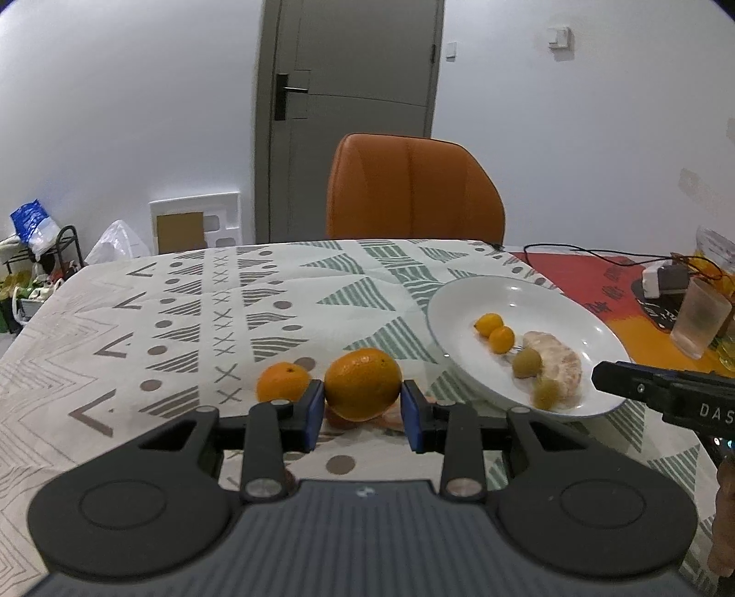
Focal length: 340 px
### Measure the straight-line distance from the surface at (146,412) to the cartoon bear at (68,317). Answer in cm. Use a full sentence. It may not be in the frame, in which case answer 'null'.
null

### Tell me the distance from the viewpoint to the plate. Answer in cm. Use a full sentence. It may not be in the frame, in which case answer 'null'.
The scene depth at the plate is 33.0 centimetres.

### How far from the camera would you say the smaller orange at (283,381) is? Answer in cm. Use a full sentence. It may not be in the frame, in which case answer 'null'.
Along the camera's viewing axis, the smaller orange at (283,381) is 21.4 centimetres out.

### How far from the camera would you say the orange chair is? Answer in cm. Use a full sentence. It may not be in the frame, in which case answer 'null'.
The distance between the lens and the orange chair is 79.2 centimetres.

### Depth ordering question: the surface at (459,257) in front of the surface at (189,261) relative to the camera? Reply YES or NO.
NO.

